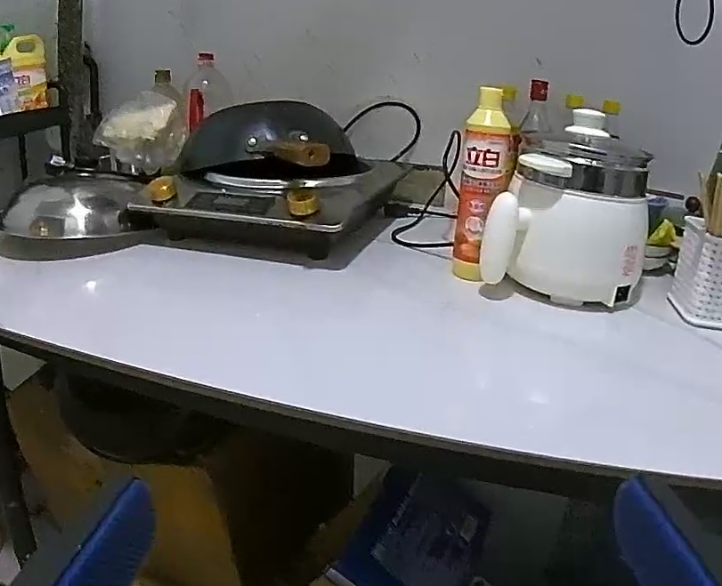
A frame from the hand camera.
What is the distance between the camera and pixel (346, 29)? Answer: Maybe 96.4 cm.
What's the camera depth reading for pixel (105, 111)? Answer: The camera is 117.8 cm from pixel (105, 111).
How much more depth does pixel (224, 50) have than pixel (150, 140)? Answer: Just about 15.3 cm.
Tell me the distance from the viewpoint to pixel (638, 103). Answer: Close to 83.7 cm.
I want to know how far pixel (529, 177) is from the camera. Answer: Around 59.3 cm.
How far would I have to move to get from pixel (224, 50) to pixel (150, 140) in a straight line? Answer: About 29.6 cm.
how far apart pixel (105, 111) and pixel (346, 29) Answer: About 63.1 cm, straight-line.
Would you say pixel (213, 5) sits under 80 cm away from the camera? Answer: no
